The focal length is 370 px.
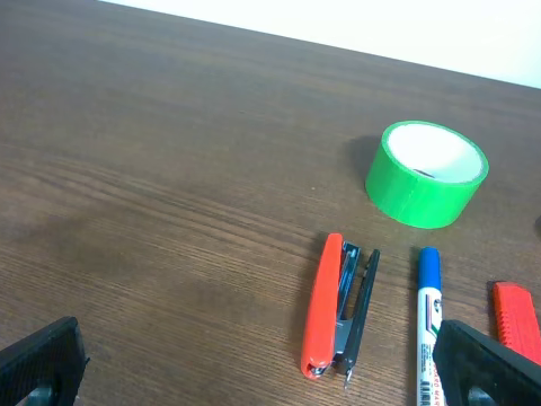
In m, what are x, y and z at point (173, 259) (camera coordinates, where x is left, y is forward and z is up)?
(0.071, 0.266, -0.042)

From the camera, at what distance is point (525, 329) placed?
24.6 cm

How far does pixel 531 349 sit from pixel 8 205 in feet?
1.28

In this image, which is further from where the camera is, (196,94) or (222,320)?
(196,94)

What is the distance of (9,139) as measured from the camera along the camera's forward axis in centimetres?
34.1

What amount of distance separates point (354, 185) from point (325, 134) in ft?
0.27

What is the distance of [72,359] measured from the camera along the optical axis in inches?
3.48

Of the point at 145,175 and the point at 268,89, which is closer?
the point at 145,175

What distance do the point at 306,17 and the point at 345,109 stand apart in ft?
0.70

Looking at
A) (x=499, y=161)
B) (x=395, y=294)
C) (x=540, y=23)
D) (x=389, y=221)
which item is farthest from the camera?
(x=540, y=23)

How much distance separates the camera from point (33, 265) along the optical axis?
250mm

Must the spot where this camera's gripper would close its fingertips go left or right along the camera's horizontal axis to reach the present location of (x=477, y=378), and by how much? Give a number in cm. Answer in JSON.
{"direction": "right", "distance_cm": 4.7}

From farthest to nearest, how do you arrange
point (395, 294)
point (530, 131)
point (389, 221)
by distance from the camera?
point (530, 131), point (389, 221), point (395, 294)

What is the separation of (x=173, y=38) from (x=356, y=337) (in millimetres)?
496

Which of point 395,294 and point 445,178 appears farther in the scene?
point 445,178

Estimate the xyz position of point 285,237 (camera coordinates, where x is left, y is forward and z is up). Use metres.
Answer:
(-0.012, 0.292, -0.027)

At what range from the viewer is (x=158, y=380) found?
8.17 inches

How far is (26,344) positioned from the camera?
0.242 feet

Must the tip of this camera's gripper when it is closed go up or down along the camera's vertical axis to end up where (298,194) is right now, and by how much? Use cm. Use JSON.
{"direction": "up", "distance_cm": 4.2}

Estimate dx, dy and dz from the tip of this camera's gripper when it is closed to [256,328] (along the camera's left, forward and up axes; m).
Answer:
(0.007, 0.141, -0.047)

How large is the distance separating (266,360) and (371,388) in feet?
0.21

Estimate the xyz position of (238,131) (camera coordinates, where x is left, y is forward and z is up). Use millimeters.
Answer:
(34, 387, 76)

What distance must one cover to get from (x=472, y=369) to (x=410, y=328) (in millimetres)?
181

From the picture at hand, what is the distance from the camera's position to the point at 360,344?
0.721 feet

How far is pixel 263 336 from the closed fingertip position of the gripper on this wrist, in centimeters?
14.7

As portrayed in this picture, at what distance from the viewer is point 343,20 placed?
1.812ft

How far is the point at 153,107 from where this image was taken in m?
0.40
